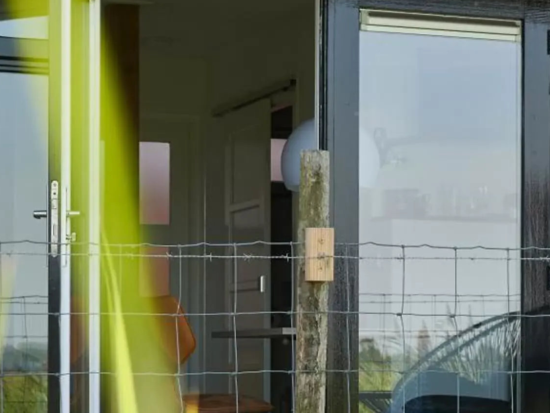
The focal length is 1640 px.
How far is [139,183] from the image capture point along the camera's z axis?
928 cm

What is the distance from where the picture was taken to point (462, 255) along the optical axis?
6034 mm

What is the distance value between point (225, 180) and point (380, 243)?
5153 millimetres

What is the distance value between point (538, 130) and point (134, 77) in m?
2.54

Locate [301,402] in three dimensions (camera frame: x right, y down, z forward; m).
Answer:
(0.06, 0.46, 3.81)

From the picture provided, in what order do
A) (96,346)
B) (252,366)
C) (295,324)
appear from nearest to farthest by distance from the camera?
(295,324)
(96,346)
(252,366)

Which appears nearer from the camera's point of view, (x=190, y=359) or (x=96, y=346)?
(x=96, y=346)

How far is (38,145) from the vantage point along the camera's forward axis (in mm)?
5450

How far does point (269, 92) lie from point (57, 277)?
402 centimetres

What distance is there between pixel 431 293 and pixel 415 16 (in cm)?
102

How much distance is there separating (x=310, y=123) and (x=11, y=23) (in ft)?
4.83

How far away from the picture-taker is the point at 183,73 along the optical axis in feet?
32.5

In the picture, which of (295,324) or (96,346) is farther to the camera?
(96,346)

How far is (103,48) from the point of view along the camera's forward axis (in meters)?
7.72

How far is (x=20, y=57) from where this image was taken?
5.24m

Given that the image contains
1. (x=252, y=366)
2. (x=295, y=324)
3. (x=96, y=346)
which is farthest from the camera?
(x=252, y=366)

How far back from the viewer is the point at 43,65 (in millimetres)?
5579

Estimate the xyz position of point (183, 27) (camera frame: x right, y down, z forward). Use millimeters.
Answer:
(-491, -965, 8997)

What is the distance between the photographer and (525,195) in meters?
6.10

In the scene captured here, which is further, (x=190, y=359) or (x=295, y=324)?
(x=190, y=359)

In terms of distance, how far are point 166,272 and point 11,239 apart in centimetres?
431

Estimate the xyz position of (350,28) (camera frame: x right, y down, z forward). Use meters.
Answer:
(0.27, -0.64, 5.93)

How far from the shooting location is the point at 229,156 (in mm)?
9638
